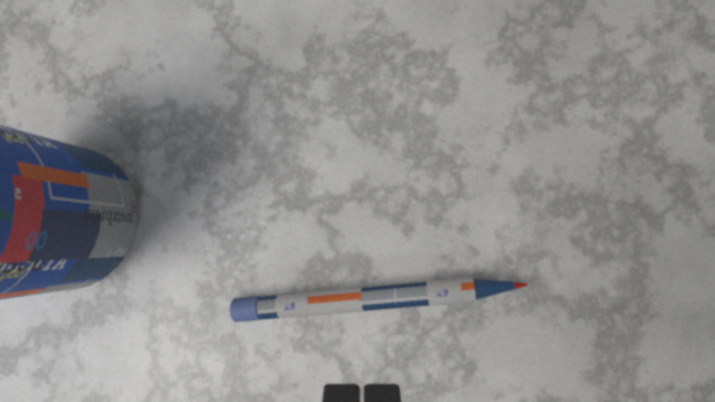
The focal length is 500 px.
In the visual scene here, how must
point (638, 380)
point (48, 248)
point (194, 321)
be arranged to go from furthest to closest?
point (194, 321)
point (638, 380)
point (48, 248)

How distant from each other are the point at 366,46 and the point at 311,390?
6.81 inches

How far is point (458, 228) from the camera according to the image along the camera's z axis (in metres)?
0.240

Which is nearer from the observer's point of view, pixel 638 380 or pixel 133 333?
pixel 638 380

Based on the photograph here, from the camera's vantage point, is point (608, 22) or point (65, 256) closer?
point (65, 256)

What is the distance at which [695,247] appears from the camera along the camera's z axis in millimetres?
226

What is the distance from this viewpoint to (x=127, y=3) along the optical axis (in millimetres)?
271

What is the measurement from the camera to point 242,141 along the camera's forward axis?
257 mm

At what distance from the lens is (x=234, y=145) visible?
0.257m

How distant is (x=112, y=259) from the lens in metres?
0.246

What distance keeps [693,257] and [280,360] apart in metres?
0.198

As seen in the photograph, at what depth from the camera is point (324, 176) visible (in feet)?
0.820

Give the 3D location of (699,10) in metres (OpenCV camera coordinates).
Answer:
(0.160, -0.089, 0.233)

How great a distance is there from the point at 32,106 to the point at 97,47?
49 millimetres

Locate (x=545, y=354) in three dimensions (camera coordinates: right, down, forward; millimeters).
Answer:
(87, 71, 230)

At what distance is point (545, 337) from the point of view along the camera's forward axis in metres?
0.231

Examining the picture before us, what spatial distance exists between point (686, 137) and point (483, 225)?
10.0cm
